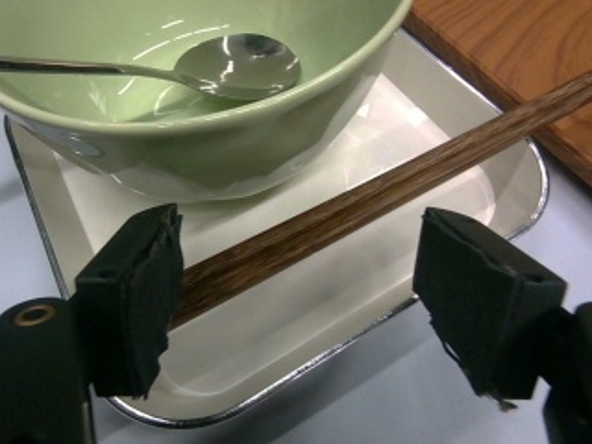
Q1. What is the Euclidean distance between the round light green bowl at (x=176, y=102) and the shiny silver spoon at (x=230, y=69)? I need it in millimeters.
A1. 29 millimeters

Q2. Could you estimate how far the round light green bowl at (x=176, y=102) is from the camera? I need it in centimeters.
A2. 15.1 centimeters

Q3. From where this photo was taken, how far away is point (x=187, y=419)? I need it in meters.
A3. 0.094 meters

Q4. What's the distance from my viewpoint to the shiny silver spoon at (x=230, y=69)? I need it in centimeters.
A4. 13.4 centimeters

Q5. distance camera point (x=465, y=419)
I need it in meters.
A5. 0.114 meters

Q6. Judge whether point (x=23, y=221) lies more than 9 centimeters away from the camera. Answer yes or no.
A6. Yes

